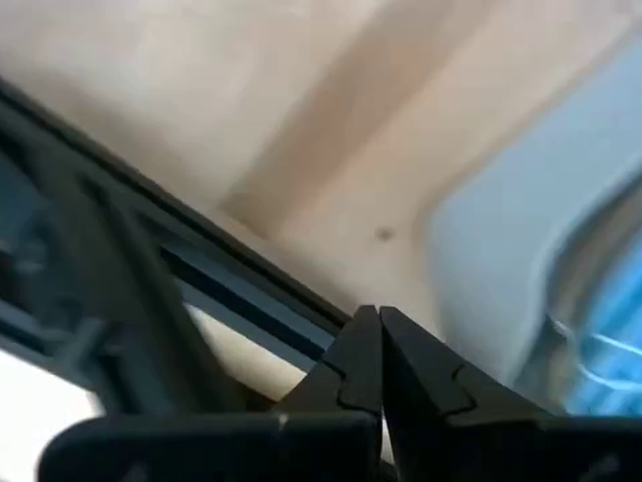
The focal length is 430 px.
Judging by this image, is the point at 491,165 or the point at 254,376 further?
the point at 254,376

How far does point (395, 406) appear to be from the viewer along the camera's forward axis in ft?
0.28

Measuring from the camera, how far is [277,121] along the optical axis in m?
0.13

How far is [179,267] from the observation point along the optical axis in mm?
133

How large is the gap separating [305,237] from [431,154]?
0.165 feet

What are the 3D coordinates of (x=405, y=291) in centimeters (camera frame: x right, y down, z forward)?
(3.3, 1.9, 16.5)

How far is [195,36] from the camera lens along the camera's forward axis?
121mm

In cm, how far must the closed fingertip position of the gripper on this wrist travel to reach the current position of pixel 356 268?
5.0

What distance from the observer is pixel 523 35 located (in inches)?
4.82

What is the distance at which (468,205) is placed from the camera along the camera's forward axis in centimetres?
14.8

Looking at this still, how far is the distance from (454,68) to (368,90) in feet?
0.09

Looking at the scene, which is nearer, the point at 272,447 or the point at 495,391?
the point at 272,447

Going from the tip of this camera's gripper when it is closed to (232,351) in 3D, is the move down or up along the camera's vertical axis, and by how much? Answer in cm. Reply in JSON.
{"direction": "down", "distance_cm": 2.6}

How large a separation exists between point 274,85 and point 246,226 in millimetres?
47

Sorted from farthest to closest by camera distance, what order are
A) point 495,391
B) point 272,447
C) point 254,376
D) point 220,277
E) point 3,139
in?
point 254,376, point 220,277, point 3,139, point 495,391, point 272,447

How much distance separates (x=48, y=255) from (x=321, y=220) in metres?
0.08

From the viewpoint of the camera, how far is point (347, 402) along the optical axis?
61 mm

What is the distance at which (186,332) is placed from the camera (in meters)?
0.10

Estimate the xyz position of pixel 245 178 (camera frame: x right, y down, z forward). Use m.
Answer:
(-0.024, -0.020, 0.140)

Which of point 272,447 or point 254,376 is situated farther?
point 254,376

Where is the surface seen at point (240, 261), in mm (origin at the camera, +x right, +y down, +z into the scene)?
(-26, 7, 141)

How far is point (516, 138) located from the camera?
0.449ft

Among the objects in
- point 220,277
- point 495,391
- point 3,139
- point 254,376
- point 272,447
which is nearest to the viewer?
point 272,447

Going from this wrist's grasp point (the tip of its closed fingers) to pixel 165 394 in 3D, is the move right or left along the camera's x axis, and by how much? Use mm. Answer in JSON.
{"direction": "left", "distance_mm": 44}

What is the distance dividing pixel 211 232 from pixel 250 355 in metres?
0.07

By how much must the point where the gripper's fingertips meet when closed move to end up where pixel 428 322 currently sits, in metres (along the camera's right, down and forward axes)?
(0.029, 0.012, 0.063)

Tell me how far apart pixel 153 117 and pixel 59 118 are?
2.7 cm
